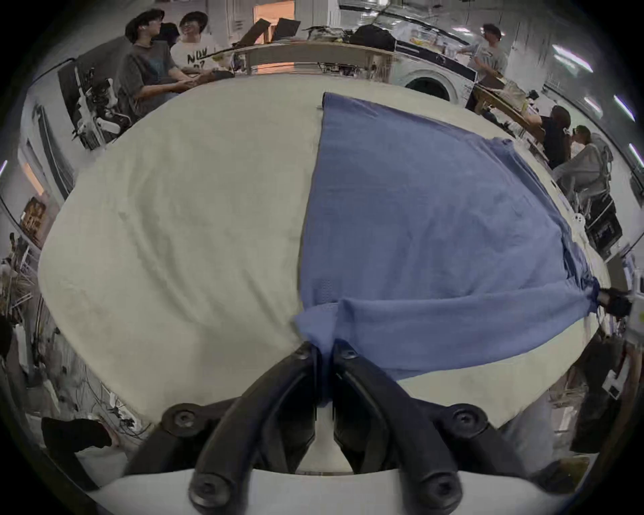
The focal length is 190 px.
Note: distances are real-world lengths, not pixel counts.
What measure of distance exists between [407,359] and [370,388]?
89 mm

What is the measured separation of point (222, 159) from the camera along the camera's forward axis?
0.189 metres

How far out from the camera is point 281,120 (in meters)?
0.241

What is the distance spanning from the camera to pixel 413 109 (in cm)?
34.2

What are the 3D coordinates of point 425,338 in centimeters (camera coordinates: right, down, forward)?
(8.6, 6.8, 13.6)

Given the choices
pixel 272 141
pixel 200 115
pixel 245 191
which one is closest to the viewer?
pixel 245 191

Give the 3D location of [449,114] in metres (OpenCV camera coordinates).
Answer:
(0.409, -0.463, 0.406)

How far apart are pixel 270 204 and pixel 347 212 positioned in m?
0.067

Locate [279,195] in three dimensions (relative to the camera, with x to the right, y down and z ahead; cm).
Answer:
(-3.8, -5.6, 16.1)

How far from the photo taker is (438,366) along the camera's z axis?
0.442 ft

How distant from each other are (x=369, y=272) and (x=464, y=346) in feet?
0.405

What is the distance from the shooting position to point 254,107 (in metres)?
0.278

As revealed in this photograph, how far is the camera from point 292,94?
330 millimetres

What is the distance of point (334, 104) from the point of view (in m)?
0.258

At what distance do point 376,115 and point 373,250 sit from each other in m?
0.268

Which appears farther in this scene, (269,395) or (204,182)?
(204,182)

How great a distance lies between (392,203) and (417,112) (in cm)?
37.7

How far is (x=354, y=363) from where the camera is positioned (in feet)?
0.263

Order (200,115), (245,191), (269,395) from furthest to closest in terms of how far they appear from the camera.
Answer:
(200,115), (245,191), (269,395)

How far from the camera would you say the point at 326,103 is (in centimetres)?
25.8

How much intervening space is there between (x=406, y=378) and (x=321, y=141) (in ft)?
0.884

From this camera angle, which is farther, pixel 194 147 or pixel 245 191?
pixel 194 147

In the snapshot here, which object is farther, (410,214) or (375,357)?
(410,214)
